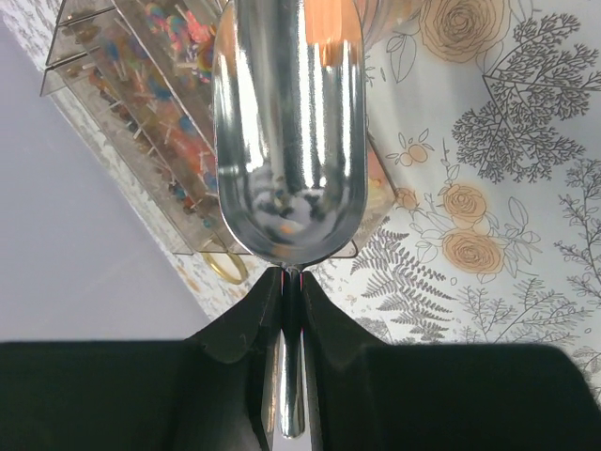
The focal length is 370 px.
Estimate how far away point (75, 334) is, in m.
0.651
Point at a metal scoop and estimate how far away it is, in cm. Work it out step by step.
Pixel: (286, 132)
Endpoints: (225, 219), (362, 215)
Span in pixels = √((362 − 225)² + (219 − 215)²) = 137 px
Actual span ≈ 5.3 cm
Depth = focal length × actual span / span in pixels = 370 × 5.3 / 137 = 14.3 cm
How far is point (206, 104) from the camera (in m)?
0.251
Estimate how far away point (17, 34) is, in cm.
49.8
